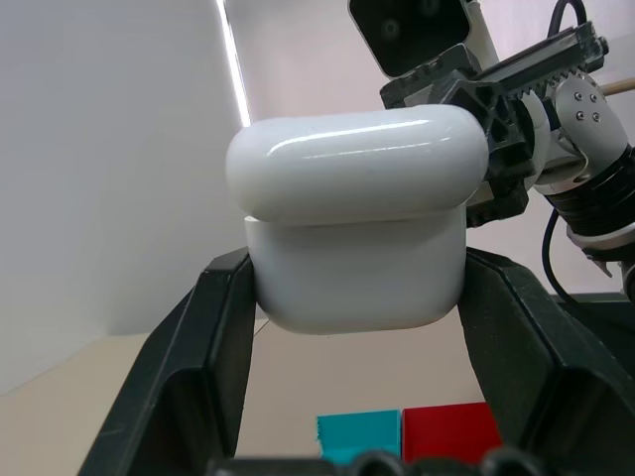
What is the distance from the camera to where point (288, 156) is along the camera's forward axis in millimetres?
69

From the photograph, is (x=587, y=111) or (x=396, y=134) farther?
(x=587, y=111)

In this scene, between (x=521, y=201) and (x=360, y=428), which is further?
(x=360, y=428)

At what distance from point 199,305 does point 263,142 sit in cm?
3.1

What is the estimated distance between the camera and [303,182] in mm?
69

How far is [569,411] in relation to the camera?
0.061 m

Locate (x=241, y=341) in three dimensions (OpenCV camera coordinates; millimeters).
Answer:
(-16, 21, 79)

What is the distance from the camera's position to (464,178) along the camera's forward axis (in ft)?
0.232

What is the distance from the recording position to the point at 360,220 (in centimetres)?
7.7

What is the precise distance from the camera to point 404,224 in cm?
8.2

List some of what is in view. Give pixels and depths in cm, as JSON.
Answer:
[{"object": "white case", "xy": [357, 223], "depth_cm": 8.1}]

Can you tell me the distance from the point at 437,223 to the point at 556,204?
0.223 metres

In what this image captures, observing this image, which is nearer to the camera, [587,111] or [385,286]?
[385,286]

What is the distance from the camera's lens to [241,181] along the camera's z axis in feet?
0.235

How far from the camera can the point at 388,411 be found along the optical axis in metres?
0.303

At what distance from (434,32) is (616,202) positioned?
0.553ft

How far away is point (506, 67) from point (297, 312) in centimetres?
11.0

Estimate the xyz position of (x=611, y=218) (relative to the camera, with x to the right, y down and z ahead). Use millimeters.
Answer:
(184, -13, 243)
